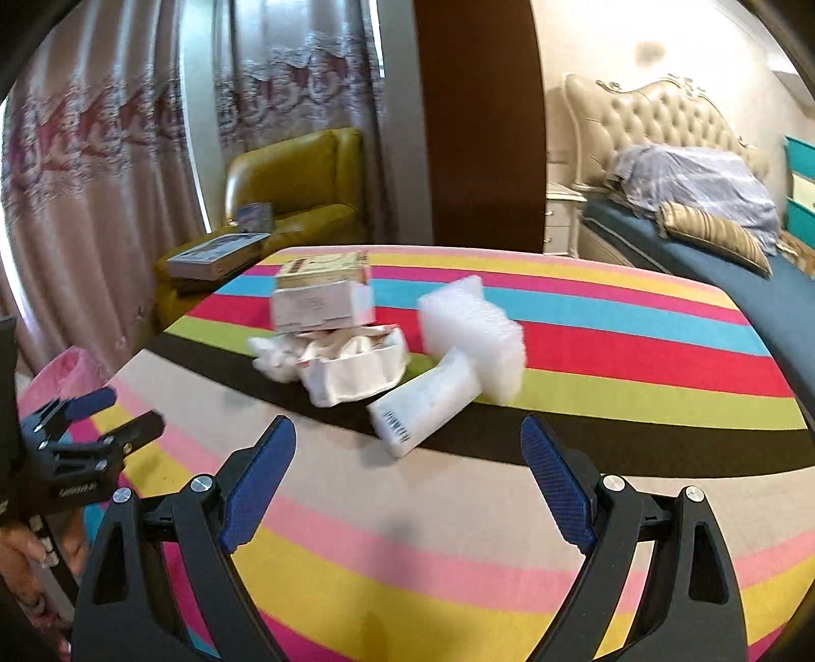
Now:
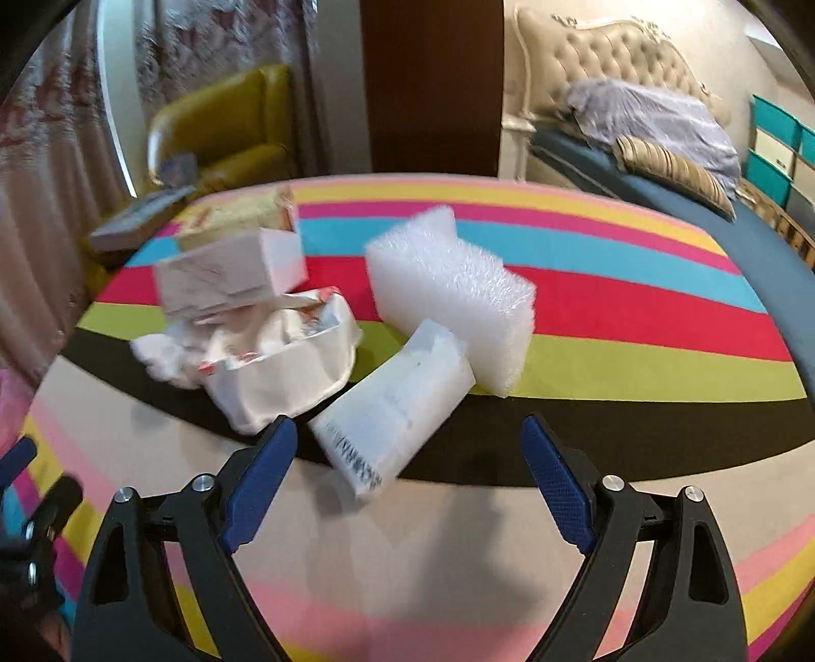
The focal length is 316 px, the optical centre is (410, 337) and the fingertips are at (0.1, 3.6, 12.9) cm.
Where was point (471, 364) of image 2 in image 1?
[478, 376]
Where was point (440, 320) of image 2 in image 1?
[461, 347]
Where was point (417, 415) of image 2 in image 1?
[439, 400]
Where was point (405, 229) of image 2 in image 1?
[446, 291]
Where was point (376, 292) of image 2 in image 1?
[422, 333]
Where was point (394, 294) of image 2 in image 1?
[435, 335]
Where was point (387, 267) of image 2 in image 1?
[432, 317]
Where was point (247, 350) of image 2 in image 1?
[332, 356]
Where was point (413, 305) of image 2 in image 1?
[445, 340]
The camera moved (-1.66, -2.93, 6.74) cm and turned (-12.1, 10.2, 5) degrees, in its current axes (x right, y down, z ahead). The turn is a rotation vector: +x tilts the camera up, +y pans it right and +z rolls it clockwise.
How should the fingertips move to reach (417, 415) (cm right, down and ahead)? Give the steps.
Same point in image 1: (439, 400)
Lens distortion: small
With the camera's turn undone = (439, 400) rotated by (12.1, -10.2, -5) degrees = (385, 332)
Shift in y = 332 - 415 = -83 px
Pixels from centre = 332 - 337 = -5 px
Depth = (focal length * move down - pixels from centre * move ahead) / shift = (316 * (-2.93) - (-5) * 6.74) / (-83) = (-925.88 - (-33.7)) / (-83) = -892.18 / (-83) = 10.7 cm
Right of the camera = (x - centre x) * depth / focal length = (417 - 410) * 10.7 / 316 = 0.2 cm
Down from the camera = (y - centre y) * depth / focal length = (415 - 337) * 10.7 / 316 = 2.6 cm
Offset = (right, down, depth) - fingertips = (0.2, 2.6, 10.7) - (0.1, 3.6, 12.9) = (0.1, -1.0, -2.2) cm
Between the fingers? maybe
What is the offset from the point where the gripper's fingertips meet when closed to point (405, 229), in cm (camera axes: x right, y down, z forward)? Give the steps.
Same point in image 1: (446, 291)
Lens distortion: small
With the camera's turn undone = (446, 291) rotated by (12.1, -10.2, -5) degrees = (382, 219)
Shift in x = 382 - 405 = -23 px
Pixels from centre = 382 - 410 = -28 px
Depth = (focal length * move right - pixels from centre * move ahead) / shift = (316 * (-1.66) - (-28) * 6.74) / (-23) = (-524.56 - (-188.72)) / (-23) = -335.84 / (-23) = 14.6 cm
Right of the camera ~ -0.3 cm
Down from the camera ~ -5.2 cm
Offset = (right, down, depth) - fingertips = (-0.3, -5.2, 14.6) - (0.1, 3.6, 12.9) = (-0.4, -8.8, 1.7) cm
Between the fingers? no
